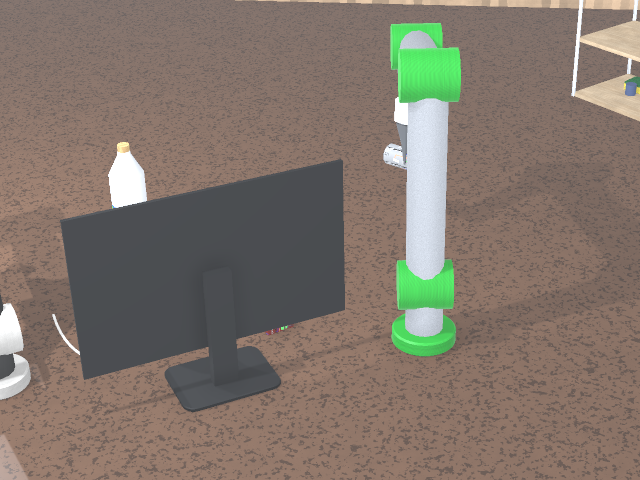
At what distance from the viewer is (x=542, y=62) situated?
4182mm

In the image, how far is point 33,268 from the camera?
2961mm

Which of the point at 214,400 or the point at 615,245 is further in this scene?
the point at 615,245

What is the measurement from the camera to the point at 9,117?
3847 millimetres

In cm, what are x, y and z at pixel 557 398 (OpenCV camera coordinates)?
(49.5, 33.0, 242.8)

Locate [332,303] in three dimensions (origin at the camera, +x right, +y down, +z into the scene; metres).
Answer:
(0.027, 0.139, 2.549)

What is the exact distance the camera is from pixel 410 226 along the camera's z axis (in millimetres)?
2476

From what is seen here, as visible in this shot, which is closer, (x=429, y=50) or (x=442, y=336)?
(x=429, y=50)

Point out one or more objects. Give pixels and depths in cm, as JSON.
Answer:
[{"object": "monitor", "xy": [207, 278], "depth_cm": 235.0}]

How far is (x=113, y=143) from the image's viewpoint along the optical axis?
364.0 cm

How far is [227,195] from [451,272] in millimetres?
533

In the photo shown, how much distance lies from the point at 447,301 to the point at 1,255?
1.215m

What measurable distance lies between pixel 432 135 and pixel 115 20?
8.772 ft

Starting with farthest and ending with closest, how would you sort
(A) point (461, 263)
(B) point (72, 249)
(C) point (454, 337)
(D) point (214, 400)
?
1. (A) point (461, 263)
2. (C) point (454, 337)
3. (D) point (214, 400)
4. (B) point (72, 249)

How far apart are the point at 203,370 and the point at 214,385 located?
0.064m

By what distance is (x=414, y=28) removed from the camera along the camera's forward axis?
276.8cm

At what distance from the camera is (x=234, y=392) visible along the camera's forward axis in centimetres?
245.7

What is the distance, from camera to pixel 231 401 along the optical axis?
2444mm
